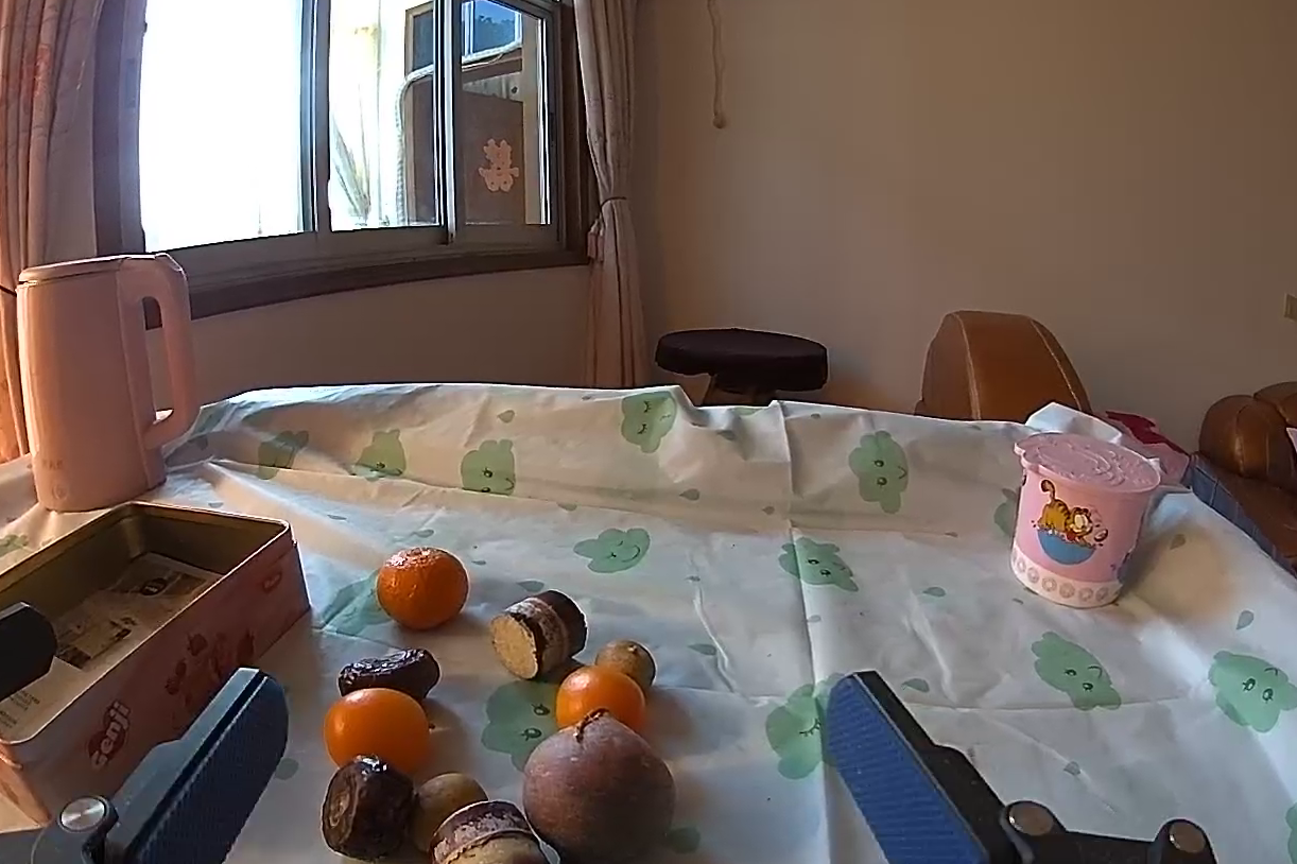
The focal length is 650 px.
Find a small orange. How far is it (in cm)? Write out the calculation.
Position in the image: (420, 586)
Edges: (392, 617), (453, 556)
Span in the image = sqrt((453 - 392)^2 + (617 - 556)^2) = 86 px
Real span: about 4.3 cm
Distance = focal length * real span / span in the image = 650 * 4.3 / 86 = 32.5 cm
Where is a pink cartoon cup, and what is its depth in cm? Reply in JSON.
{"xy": [1087, 489], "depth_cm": 27.5}
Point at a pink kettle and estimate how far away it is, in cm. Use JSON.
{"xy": [97, 428], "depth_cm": 45.6}
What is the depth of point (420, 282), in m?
1.74
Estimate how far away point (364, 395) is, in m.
0.54
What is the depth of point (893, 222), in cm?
204.0
